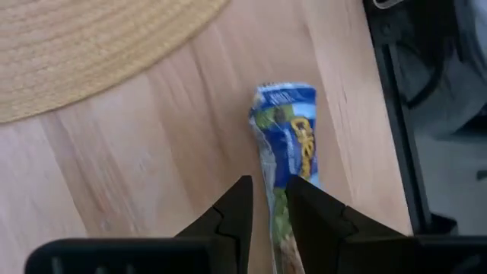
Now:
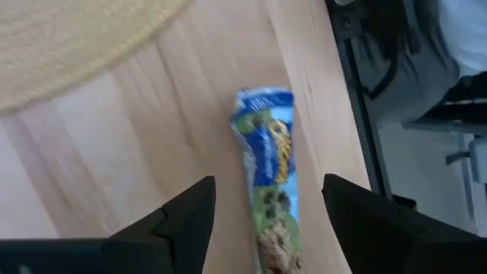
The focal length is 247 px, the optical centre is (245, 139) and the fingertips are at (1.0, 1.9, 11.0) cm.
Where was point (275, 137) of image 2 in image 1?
[298, 133]
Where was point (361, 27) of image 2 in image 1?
[401, 32]
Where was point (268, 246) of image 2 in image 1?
[288, 254]
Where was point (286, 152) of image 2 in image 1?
[308, 149]
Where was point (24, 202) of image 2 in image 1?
[58, 203]
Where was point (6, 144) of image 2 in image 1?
[44, 143]
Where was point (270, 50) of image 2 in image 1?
[305, 56]
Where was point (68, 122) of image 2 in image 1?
[102, 123]
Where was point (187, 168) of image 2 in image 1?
[214, 172]
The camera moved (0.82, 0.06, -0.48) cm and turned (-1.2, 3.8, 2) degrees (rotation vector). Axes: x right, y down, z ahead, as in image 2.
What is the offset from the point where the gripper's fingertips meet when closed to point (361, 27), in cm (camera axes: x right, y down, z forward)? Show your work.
Match in image 1: (401, 32)
Lens distortion: small
Corrected for the turn = (401, 32) rotated by (1.2, -3.8, -2) degrees = (377, 25)
Parallax in x = 377 - 361 = 16 px
Pixels from centre = 377 - 245 = 132 px
Depth = (focal length × move right - pixels from centre × move ahead) / parallax = (247 × 0.82 - 132 × (-0.48)) / 16 = (202.54 - (-63.36)) / 16 = 265.9 / 16 = 16.6 cm
Right of the camera = (x - centre x) × depth / focal length = (361 - 245) × 16.6 / 247 = 7.8 cm
Down from the camera = (y - centre y) × depth / focal length = (27 - 139) × 16.6 / 247 = -7.5 cm
From the fingertips = (right, down, depth) - fingertips = (7.8, -7.5, 16.6) - (1.0, 1.9, 11.0) = (6.8, -9.4, 5.6) cm
Would closing now pinch that exact spot? no
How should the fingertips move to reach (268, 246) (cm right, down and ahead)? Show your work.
Match in image 1: (288, 254)
Lens distortion: small
Corrected for the turn = (288, 254) rotated by (1.2, -3.8, -2) degrees = (275, 245)
Parallax in x = 275 - 268 = 7 px, too small to triangulate
Estimated depth ≈ 13.2 cm
Right of the camera = (x - centre x) × depth / focal length = (268 - 245) × 13.2 / 247 = 1.2 cm
Down from the camera = (y - centre y) × depth / focal length = (246 - 139) × 13.2 / 247 = 5.7 cm
From the fingertips = (right, down, depth) - fingertips = (1.2, 5.7, 13.2) - (1.0, 1.9, 11.0) = (0.2, 3.8, 2.2) cm
Would closing now pinch that exact spot? no
